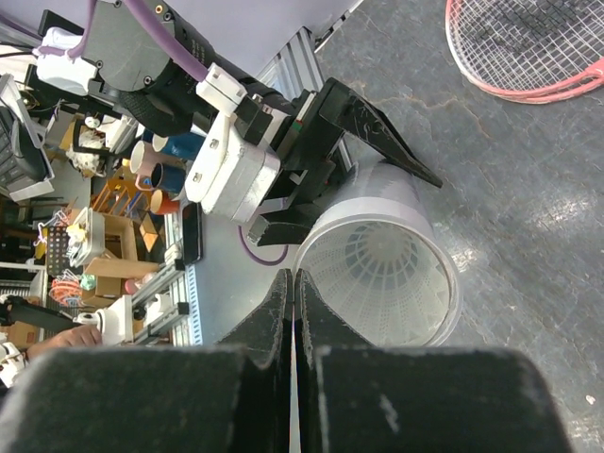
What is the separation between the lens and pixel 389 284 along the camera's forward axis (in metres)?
0.177

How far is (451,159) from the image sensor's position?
0.466 metres

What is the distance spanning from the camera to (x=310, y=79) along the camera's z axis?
685 millimetres

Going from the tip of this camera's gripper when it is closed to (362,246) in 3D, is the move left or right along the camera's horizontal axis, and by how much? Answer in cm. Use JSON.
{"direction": "right", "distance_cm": 3.2}

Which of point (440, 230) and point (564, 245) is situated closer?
point (564, 245)

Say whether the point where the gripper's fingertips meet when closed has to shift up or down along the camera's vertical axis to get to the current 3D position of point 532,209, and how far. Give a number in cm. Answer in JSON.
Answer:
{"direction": "up", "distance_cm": 4.0}

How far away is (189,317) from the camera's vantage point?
0.833 meters

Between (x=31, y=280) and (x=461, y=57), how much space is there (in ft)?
14.726

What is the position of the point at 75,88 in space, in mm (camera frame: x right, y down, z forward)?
(-236, -146, 384)

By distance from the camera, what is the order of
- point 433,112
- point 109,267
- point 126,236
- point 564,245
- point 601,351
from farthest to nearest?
point 126,236, point 109,267, point 433,112, point 564,245, point 601,351

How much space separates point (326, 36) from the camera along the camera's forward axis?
69.4 cm

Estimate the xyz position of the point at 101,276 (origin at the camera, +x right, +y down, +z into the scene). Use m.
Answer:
(-1.510, 0.377, 2.783)

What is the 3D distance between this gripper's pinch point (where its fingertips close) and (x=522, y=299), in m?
0.338

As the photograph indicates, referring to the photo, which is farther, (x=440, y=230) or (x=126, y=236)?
(x=126, y=236)

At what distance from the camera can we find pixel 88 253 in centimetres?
242.5

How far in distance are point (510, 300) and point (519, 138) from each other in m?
0.182

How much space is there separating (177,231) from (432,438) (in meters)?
0.961

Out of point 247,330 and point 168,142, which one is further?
point 168,142

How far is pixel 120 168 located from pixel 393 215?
11.905 feet

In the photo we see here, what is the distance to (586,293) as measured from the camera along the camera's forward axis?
1.140 ft

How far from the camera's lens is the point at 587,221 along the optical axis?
35.6 cm

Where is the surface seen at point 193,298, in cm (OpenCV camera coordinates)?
(-24.1, 16.1, 83.4)

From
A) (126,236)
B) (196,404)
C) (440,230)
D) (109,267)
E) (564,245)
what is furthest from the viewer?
(126,236)

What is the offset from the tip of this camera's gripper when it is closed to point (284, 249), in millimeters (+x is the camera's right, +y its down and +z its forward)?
(-26, 18, 501)

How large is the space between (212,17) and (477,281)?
2.076ft

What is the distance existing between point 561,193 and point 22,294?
451.1cm

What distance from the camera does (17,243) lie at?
428.0cm
